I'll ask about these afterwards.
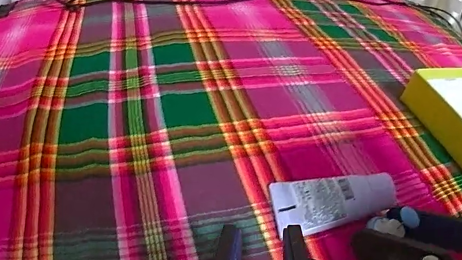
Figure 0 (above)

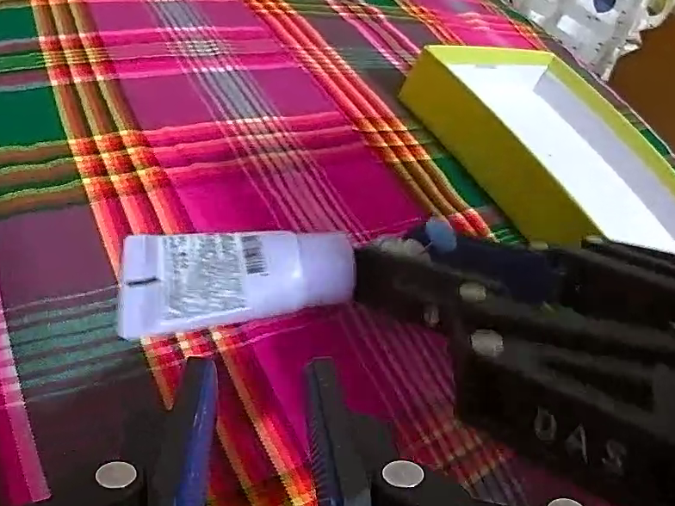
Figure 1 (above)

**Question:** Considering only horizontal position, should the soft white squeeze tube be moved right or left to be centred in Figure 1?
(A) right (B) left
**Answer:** (A) right

